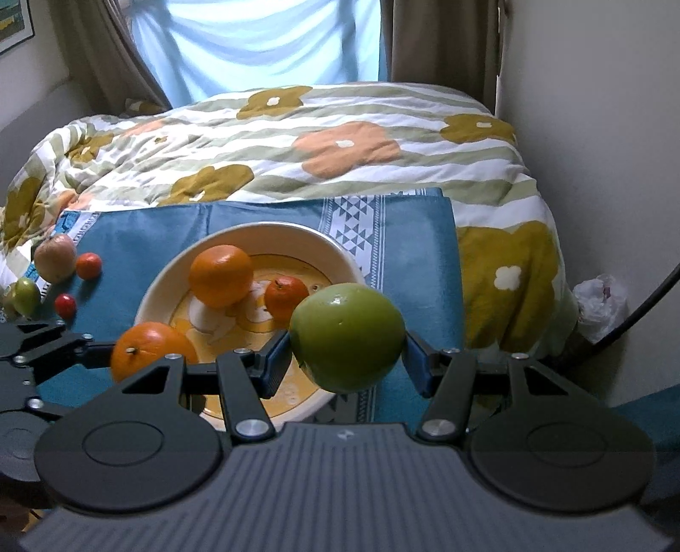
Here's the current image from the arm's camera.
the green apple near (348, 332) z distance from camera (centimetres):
12
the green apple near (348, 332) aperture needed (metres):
0.05
